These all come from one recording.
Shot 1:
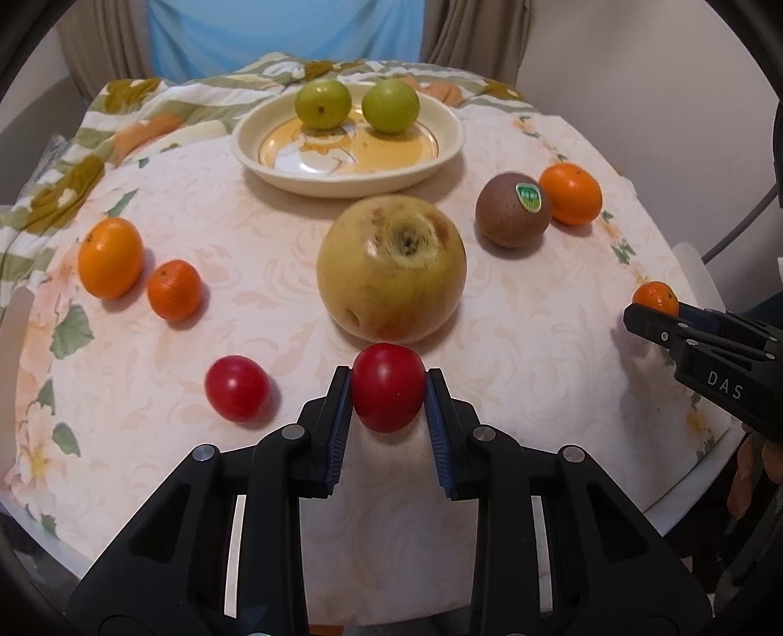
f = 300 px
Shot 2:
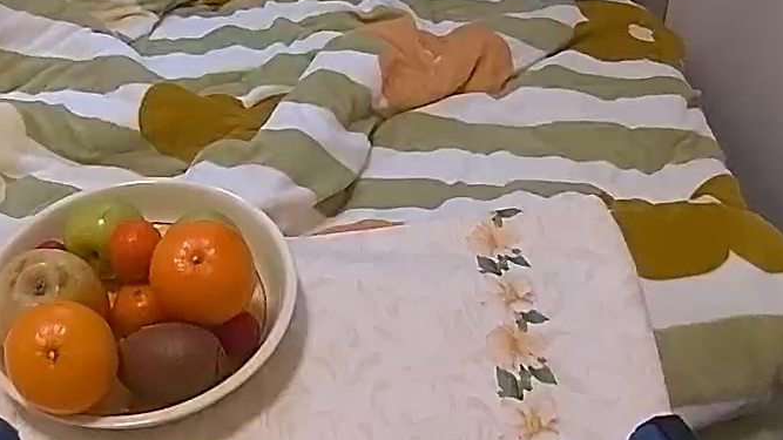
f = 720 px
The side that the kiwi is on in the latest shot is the left.
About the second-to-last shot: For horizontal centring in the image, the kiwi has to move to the left.
